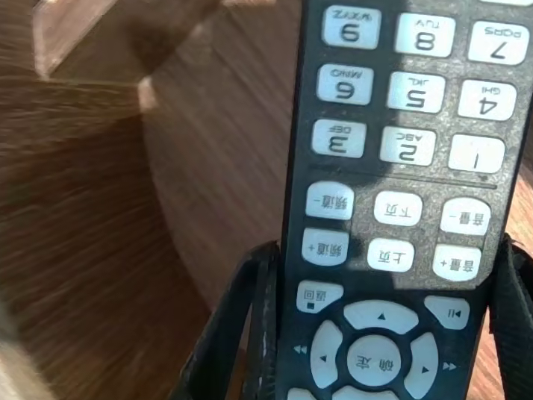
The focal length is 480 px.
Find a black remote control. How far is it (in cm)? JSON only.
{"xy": [418, 59], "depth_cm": 9.2}
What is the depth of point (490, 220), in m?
0.101
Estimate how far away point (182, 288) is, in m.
0.201
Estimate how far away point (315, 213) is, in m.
0.102
